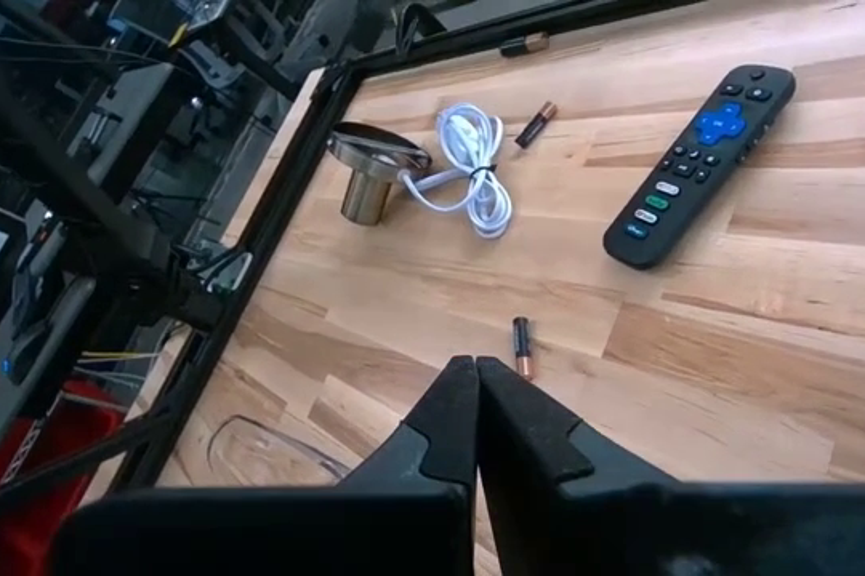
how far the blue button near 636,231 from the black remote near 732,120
8.3 cm.
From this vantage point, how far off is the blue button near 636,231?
31.2 cm.
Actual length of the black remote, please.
14.0 cm.
